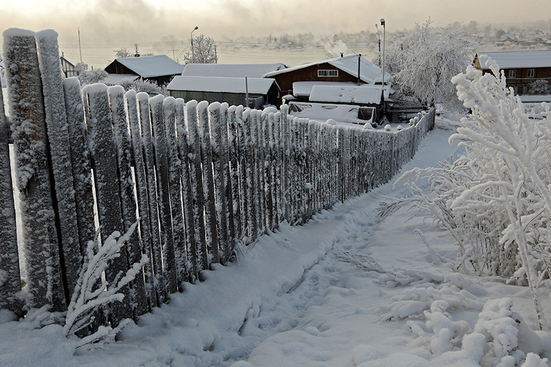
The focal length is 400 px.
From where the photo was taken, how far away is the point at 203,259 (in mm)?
3319

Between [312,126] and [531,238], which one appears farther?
[312,126]

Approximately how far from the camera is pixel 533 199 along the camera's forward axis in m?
2.71

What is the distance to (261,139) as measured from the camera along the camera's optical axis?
165 inches

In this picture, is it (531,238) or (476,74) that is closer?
(476,74)

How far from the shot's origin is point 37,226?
220 centimetres

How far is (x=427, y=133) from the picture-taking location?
2721cm

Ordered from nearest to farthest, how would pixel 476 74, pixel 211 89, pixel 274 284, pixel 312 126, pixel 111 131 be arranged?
pixel 476 74
pixel 111 131
pixel 274 284
pixel 312 126
pixel 211 89

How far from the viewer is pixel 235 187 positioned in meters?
3.80

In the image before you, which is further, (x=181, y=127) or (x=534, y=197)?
(x=181, y=127)

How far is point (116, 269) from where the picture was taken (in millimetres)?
2528

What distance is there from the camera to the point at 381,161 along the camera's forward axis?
10.3m

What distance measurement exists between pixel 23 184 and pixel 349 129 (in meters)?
5.89

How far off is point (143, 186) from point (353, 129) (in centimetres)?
553

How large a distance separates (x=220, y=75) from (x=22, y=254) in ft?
160

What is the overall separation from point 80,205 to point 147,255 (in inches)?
23.1

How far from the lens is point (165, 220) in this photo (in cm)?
288

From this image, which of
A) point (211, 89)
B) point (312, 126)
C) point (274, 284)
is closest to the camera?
point (274, 284)

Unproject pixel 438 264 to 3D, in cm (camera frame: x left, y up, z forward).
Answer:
(-151, -75, 371)

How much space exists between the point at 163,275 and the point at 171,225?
36 cm

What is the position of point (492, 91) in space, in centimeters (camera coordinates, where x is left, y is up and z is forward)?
(-117, 50, 214)

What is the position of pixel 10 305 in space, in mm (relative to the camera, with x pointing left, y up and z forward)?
(1379, -635, 2162)

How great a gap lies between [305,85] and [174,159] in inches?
1506
